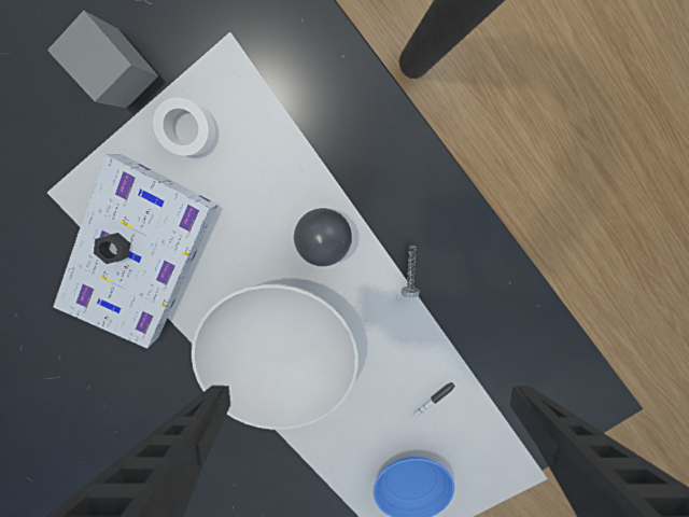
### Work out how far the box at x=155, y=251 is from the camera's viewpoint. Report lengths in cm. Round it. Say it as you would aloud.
Thirty-four centimetres.

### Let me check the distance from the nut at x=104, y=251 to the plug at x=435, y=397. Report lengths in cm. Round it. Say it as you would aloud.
Thirty-nine centimetres.

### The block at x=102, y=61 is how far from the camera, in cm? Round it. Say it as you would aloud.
Twenty-eight centimetres.

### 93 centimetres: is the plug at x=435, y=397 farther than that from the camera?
Nope.

